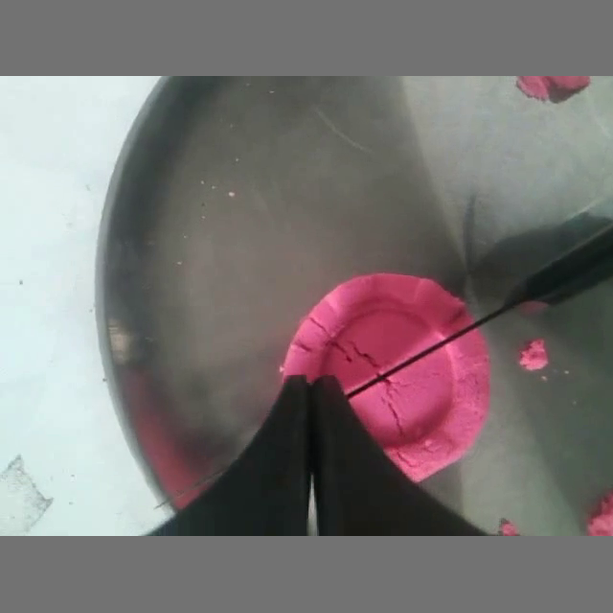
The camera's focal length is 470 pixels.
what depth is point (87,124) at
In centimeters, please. 18.6 cm
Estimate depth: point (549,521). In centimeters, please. 15.4 cm
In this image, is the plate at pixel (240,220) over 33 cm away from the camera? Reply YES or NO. NO
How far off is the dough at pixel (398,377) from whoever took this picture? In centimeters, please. 16.1 cm
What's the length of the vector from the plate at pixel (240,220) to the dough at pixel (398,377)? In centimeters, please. 8.1 cm
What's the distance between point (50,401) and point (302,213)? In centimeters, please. 11.2 cm
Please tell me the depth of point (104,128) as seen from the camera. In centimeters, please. 18.6 cm
